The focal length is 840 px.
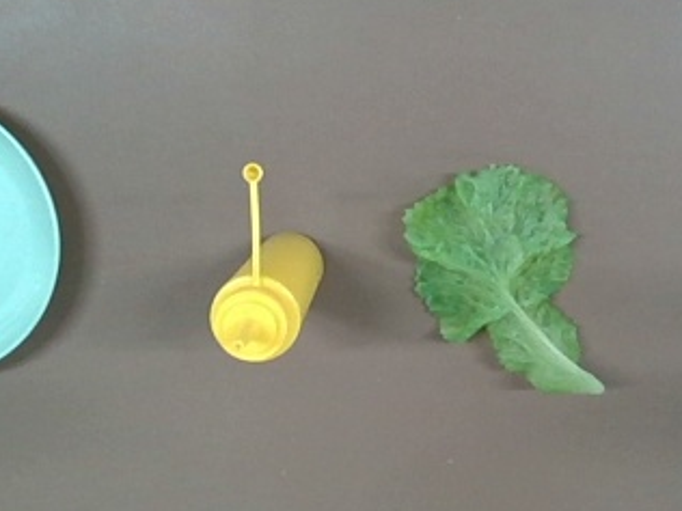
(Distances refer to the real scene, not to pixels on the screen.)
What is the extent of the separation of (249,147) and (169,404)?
0.192 meters

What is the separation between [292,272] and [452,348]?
0.512ft

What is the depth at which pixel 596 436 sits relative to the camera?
0.584m

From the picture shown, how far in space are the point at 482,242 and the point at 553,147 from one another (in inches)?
3.16

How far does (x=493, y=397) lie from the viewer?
586mm

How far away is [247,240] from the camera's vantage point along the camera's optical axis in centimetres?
58.1

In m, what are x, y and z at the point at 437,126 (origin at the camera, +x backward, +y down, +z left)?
(-0.554, -0.086, -0.065)

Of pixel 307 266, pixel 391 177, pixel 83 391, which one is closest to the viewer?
pixel 307 266

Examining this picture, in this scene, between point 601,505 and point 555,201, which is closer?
point 555,201

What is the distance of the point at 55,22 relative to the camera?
56.4 cm

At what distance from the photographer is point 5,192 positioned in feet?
1.914

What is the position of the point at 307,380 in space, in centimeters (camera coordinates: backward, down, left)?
(-59.6, 8.8, 2.2)

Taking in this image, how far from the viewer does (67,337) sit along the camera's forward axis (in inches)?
23.84

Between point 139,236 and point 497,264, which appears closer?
point 497,264

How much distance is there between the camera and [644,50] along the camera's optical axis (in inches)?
20.94

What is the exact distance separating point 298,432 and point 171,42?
0.927 feet

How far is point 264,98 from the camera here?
56.1 cm

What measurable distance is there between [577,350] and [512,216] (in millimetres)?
104

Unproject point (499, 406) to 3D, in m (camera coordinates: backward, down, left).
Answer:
(-0.587, 0.107, -0.113)

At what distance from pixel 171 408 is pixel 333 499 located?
0.133 m

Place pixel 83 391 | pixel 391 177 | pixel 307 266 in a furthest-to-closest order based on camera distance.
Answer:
pixel 83 391
pixel 391 177
pixel 307 266

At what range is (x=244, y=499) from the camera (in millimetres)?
617
